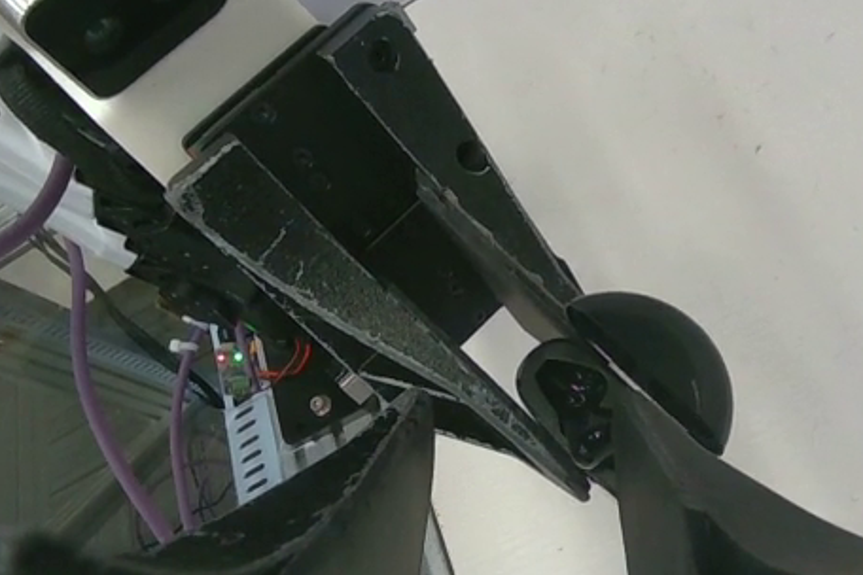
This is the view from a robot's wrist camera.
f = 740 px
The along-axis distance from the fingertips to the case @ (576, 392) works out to 13 mm.
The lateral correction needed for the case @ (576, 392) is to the right.
